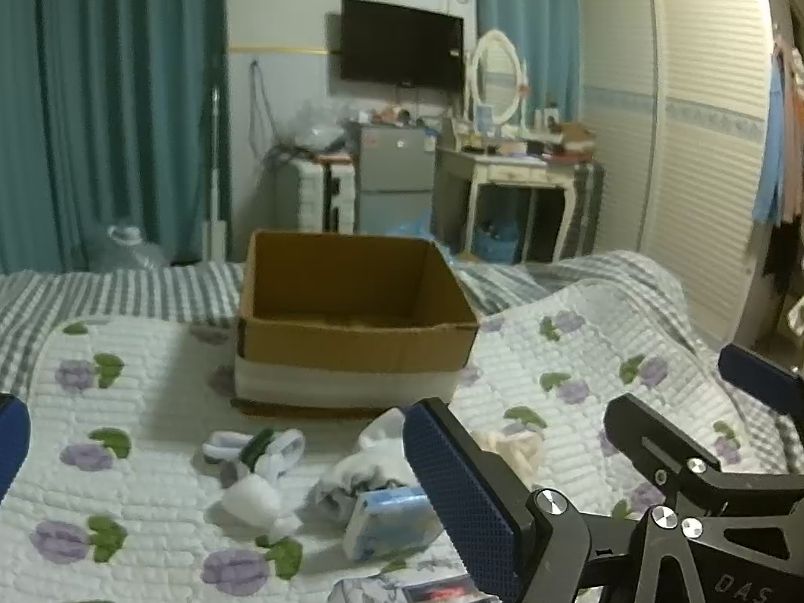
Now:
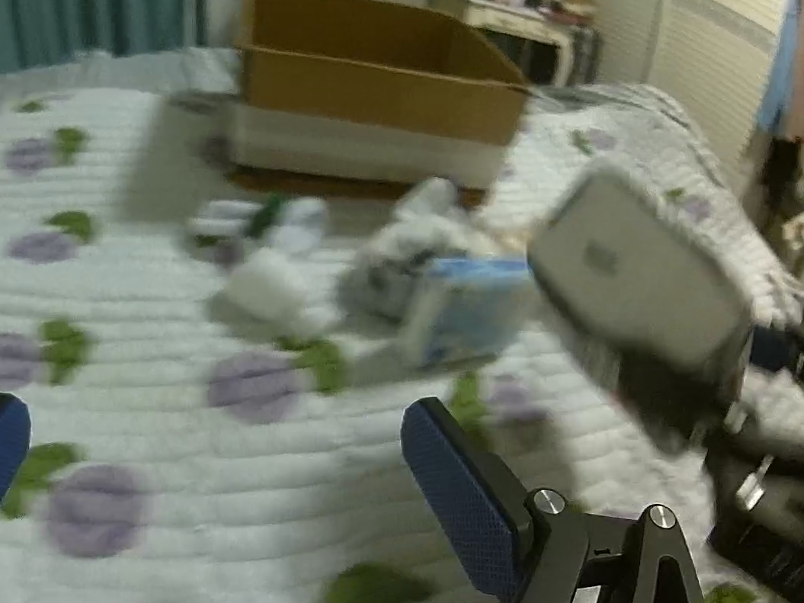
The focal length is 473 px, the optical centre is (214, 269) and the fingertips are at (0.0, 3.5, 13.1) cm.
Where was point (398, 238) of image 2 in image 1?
[344, 472]
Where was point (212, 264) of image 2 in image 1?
[215, 479]
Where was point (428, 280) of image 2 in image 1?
[353, 509]
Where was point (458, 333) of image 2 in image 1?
[383, 539]
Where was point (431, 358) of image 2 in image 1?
[364, 555]
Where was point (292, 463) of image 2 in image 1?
out of view
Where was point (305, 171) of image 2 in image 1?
[293, 404]
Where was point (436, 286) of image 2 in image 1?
[357, 513]
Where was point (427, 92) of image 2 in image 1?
[386, 343]
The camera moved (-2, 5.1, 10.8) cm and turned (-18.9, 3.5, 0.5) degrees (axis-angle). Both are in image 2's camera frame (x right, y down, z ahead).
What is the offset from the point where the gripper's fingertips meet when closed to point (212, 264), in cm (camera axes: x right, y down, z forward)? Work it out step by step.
In image 1: (215, 479)
Lens distortion: too large to triangulate
Estimated depth ≈ 28.6 cm
Right of the camera = (x − centre x) × depth ÷ focal length = (212 − 214) × 28.6 ÷ 473 = -0.1 cm
Down from the camera = (y − centre y) × depth ÷ focal length = (264 − 269) × 28.6 ÷ 473 = -0.3 cm
From the fingertips = (right, down, depth) − fingertips = (-0.1, -0.3, 28.6) − (0.0, 3.5, 13.1) = (-0.1, -3.8, 15.5) cm
If I closed now, would that point be between the fingertips? no
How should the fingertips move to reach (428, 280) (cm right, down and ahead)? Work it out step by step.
In image 1: (353, 509)
Lens distortion: large, but it has little effect on this depth
Corrected for the turn = (353, 509) rotated by (18.9, -3.5, -0.5) degrees = (311, 332)
Disparity in x = 311 − 428 = -117 px
Pixels from centre = 311 − 214 = 97 px
Depth = (focal length × move right − pixels from centre × move ahead) ÷ disparity = (473 × (-2) − 97 × 10.8) ÷ (-117) = (-946 − 1047.6) ÷ (-117) = -1993.6 ÷ (-117) = 17.0 cm
Right of the camera ≈ 8.4 cm
Down from the camera ≈ 0.4 cm
From the fingertips = (right, down, depth) − fingertips = (8.4, 0.4, 17.0) − (0.0, 3.5, 13.1) = (8.4, -3.1, 3.9) cm
If I closed now, would that point be between the fingertips? no
